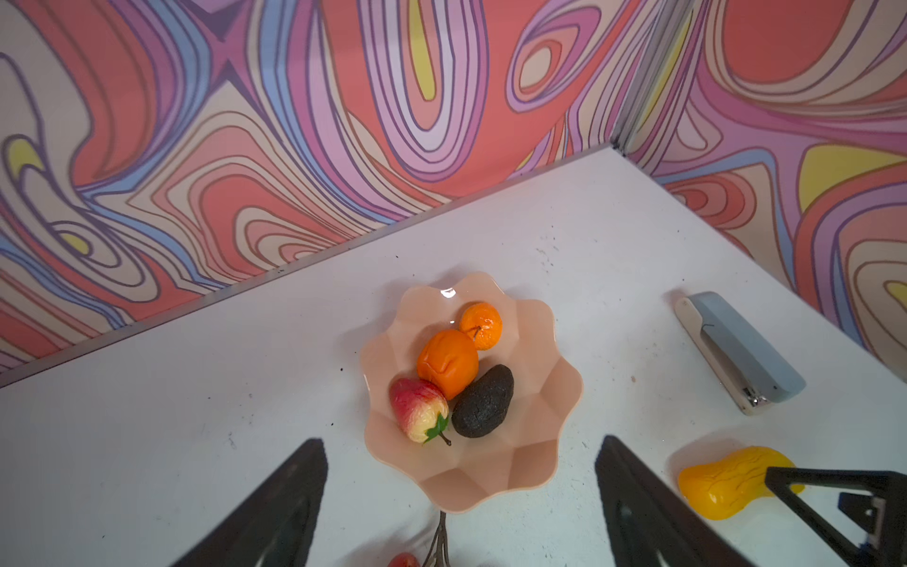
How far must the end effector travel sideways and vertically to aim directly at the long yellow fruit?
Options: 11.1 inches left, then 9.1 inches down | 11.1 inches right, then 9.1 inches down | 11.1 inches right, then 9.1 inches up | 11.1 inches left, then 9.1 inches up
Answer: 11.1 inches right, then 9.1 inches down
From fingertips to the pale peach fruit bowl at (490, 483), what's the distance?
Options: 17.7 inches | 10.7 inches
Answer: 10.7 inches
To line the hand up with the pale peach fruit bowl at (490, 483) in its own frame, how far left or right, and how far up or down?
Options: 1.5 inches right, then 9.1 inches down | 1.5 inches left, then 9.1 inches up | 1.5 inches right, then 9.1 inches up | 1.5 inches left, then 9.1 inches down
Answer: 1.5 inches right, then 9.1 inches down
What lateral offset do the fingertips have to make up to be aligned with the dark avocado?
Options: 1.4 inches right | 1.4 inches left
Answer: 1.4 inches right
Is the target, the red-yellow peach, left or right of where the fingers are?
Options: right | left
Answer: left
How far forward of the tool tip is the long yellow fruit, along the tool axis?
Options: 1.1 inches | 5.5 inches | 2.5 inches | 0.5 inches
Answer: 5.5 inches
